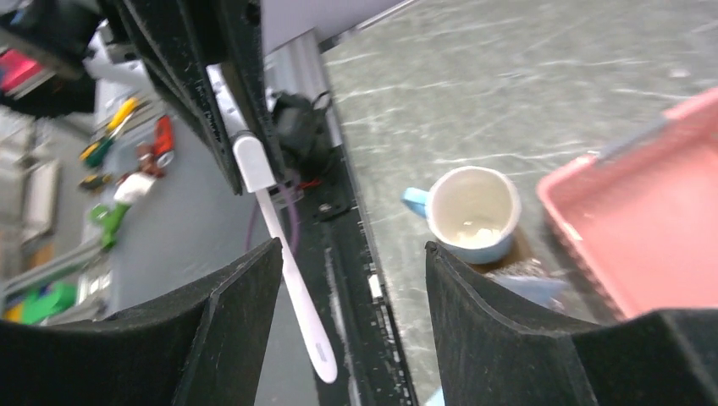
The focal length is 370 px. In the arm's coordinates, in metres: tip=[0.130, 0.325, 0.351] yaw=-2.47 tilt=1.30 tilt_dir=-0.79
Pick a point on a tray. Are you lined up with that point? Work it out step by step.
Tray: at (629, 200)
Spot straight below the gripper: (464, 321)
Gap right in the picture ≈ 0.200 m
Gap up in the picture ≈ 0.126 m
Picture right, in the arm's axes = (cos(yaw), sin(yaw)) = (cos(-2.47), sin(-2.47)) = (-0.783, -0.622)
Picture up, in the arm's axes = (-sin(yaw), cos(yaw)) = (0.622, -0.783)
Move = gap right × picture right + gap up × picture up = 0.200 × (-0.783, -0.622) + 0.126 × (0.622, -0.783) = (-0.078, -0.223) m
Goal = tip + move = (0.130, 0.325) + (-0.078, -0.223) = (0.052, 0.102) m
Distance to move = √((-0.078)² + (-0.223)²) = 0.236 m
Lined up (within 0.02 m)? 0.236 ≥ 0.02, so no
